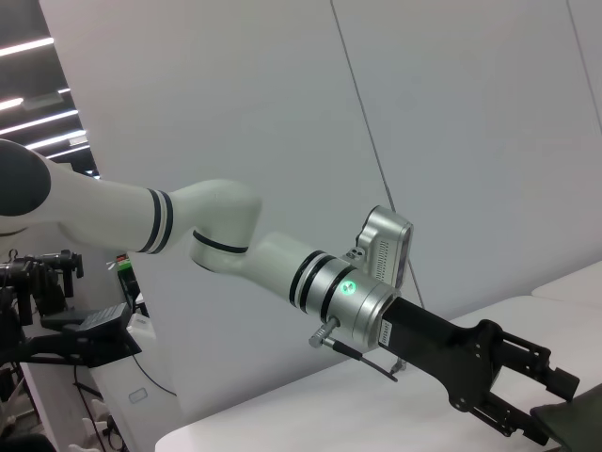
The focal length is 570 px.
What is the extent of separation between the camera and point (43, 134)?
5.050 meters

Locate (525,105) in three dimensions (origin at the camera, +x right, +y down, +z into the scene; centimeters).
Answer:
(35.9, -20.2, 94.5)

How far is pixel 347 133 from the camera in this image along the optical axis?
0.877m

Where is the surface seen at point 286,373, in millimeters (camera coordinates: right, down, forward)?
(-31, 217, 857)

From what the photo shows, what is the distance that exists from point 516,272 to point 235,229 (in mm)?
553

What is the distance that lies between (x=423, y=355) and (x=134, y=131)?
52.6 cm

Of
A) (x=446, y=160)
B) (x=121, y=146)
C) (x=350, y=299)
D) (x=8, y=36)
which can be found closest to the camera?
(x=350, y=299)

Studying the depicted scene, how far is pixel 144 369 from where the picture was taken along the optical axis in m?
1.605

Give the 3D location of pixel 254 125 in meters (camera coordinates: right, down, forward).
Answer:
(-0.077, -0.152, 0.842)

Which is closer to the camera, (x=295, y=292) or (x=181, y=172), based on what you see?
(x=295, y=292)

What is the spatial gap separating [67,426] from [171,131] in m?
2.605

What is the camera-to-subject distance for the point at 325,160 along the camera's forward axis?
869 millimetres

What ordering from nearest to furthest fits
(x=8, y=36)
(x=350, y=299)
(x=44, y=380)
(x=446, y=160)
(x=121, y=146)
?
(x=350, y=299) → (x=121, y=146) → (x=446, y=160) → (x=44, y=380) → (x=8, y=36)

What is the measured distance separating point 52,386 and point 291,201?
2570 mm

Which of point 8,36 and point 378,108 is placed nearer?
point 378,108

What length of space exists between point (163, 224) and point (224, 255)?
0.078 m

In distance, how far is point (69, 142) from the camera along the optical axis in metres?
5.095

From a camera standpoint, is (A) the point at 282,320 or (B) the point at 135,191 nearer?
(B) the point at 135,191

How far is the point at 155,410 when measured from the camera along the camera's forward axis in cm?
160.7

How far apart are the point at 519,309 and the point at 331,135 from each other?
14.95 inches

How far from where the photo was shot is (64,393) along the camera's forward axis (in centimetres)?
303.2

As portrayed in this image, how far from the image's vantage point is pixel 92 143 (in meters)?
0.795

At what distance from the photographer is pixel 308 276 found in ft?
1.758
